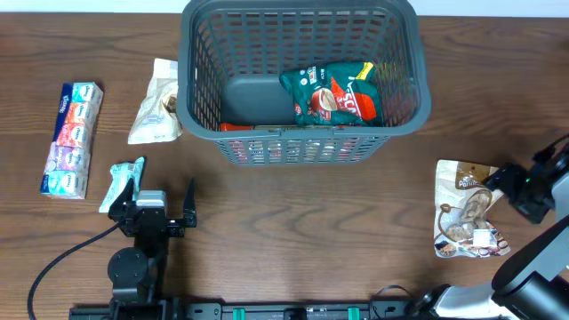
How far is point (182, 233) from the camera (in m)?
0.719
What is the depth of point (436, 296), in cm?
70.5
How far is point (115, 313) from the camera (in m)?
0.627
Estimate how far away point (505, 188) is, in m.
0.780
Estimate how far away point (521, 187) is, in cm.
75.5
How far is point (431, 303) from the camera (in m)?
0.702
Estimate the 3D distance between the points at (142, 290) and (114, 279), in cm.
4.5
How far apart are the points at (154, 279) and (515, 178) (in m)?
0.681
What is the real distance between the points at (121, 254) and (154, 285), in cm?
8.9
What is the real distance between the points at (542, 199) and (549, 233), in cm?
27.7
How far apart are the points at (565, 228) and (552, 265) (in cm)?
4.3
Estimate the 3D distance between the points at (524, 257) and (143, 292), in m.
0.511
